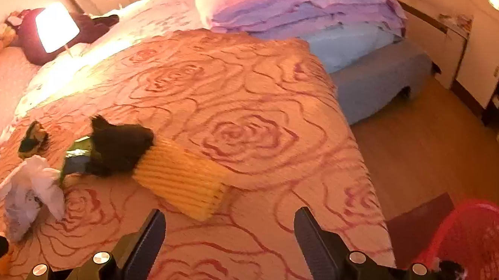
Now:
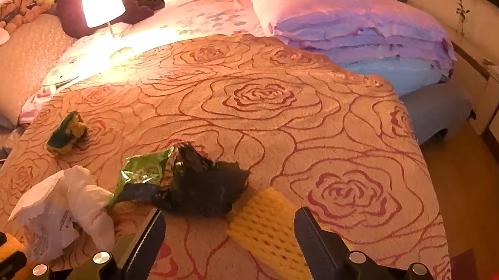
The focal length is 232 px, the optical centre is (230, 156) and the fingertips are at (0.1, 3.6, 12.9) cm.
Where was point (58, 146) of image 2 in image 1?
[26, 150]
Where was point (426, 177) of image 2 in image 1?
[332, 110]
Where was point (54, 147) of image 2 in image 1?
[23, 152]
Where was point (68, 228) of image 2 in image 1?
[30, 201]
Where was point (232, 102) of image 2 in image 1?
[152, 86]
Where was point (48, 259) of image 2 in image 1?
[21, 234]
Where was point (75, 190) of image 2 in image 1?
[34, 173]
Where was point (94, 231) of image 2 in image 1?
[48, 200]
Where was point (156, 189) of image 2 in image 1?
[89, 159]
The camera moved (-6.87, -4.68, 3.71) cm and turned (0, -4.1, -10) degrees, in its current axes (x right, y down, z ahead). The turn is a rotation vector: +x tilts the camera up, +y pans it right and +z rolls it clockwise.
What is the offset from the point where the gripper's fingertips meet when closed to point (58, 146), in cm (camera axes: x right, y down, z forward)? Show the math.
Same point in image 1: (26, 150)
Lens distortion: too large to triangulate
Depth ≈ 22.9 cm
Right of the camera ≈ -21.3 cm
Down from the camera ≈ -1.3 cm
From the fingertips = (right, down, depth) - fingertips = (-21.3, -1.3, 22.9) - (0.1, 3.6, 12.9) = (-21.4, -4.9, 10.0) cm
Would closing now pinch that exact spot? no
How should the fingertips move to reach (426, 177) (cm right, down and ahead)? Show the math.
Same point in image 1: (332, 110)
Lens distortion: too large to triangulate
Depth ≈ 16.1 cm
Right of the camera ≈ 18.7 cm
Down from the camera ≈ 2.1 cm
From the fingertips = (right, down, depth) - fingertips = (18.7, 2.1, 16.1) - (0.1, 3.6, 12.9) = (18.6, -1.5, 3.2) cm
Would closing now pinch that exact spot? no
